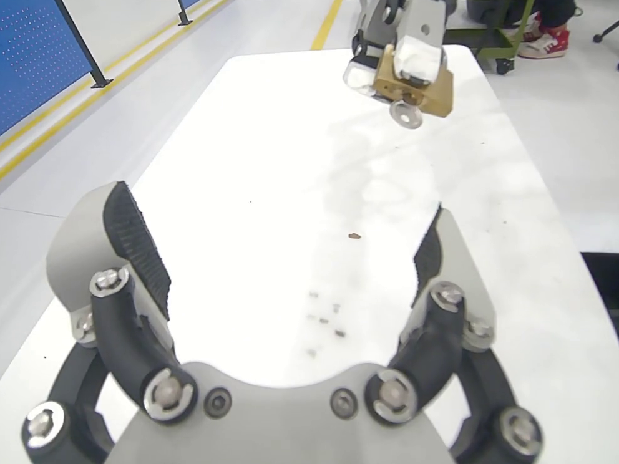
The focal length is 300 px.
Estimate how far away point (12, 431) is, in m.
0.251
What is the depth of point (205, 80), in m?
2.230
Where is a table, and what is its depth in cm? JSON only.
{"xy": [261, 123], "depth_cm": 55.6}
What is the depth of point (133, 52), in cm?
266.5
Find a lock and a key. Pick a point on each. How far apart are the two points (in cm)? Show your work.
Lock: at (439, 95), depth ≈ 15.9 cm
Key: at (405, 115), depth ≈ 15.3 cm
Offset in the image plane ≈ 2.5 cm
Depth offset = 15.9 - 15.3 = 0.6 cm
Distance = √(offset in the image plane² + depth offset²) = √(2.5² + 0.6²) = 2.6 cm
